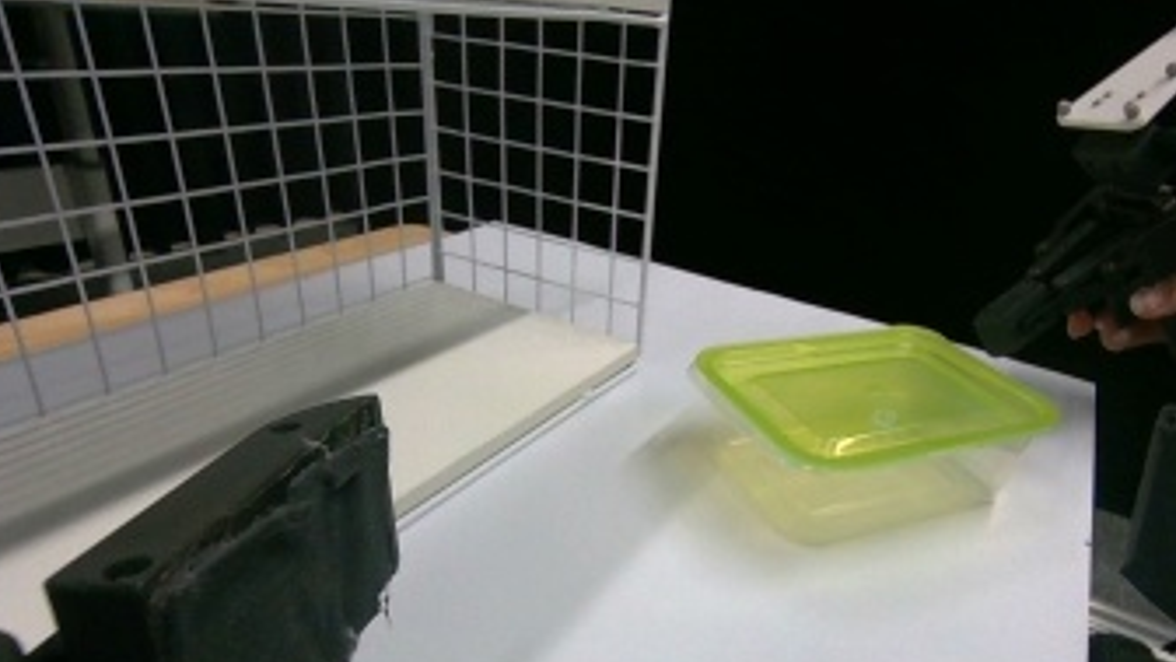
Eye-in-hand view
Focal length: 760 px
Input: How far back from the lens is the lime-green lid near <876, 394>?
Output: 15 inches.
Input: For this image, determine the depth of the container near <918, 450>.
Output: 12 inches.
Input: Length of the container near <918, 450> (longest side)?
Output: 6 inches.
